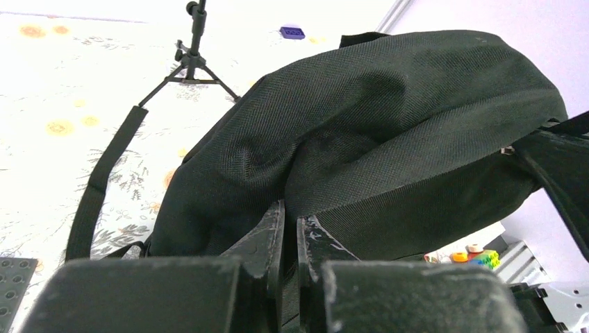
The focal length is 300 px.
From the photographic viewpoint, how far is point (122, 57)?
0.542m

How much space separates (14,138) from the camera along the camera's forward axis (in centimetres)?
40.3

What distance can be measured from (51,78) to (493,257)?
883 millimetres

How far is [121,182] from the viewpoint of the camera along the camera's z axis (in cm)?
43.3

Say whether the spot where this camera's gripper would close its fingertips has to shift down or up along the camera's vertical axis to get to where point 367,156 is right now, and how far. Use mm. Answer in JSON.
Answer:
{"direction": "up", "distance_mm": 25}

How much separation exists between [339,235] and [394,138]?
0.066 meters

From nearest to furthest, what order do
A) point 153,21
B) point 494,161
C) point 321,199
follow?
point 321,199
point 494,161
point 153,21

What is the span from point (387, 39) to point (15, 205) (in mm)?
463

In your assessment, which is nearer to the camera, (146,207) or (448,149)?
(448,149)

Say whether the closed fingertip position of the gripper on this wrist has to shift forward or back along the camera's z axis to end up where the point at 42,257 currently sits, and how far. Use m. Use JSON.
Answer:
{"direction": "forward", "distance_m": 0.203}

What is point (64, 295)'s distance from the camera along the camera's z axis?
32mm

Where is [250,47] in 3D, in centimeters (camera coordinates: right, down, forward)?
(-10.8, -29.1, 70.7)

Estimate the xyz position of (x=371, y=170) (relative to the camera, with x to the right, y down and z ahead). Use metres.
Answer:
(0.032, 0.000, 0.128)

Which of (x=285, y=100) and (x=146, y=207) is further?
(x=146, y=207)

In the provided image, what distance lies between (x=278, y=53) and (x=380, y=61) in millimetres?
654

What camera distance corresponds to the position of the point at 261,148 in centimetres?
12.9

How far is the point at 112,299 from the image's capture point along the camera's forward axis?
0.104ft

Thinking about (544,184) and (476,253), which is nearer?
(544,184)

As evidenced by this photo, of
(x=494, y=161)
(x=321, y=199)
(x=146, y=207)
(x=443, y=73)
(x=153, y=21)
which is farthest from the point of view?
(x=153, y=21)

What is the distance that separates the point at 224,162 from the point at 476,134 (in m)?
0.118

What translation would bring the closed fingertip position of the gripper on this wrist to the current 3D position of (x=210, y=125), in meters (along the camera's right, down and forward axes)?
(-0.154, -0.101, 0.399)

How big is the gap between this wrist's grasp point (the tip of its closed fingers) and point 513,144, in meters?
0.121

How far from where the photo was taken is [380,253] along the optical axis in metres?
0.194

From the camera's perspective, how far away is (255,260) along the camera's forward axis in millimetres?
77

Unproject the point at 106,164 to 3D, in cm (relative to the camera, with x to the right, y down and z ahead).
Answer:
(-27.7, -0.7, 43.3)

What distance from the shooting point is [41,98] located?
445 mm

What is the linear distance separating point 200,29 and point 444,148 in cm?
45.7
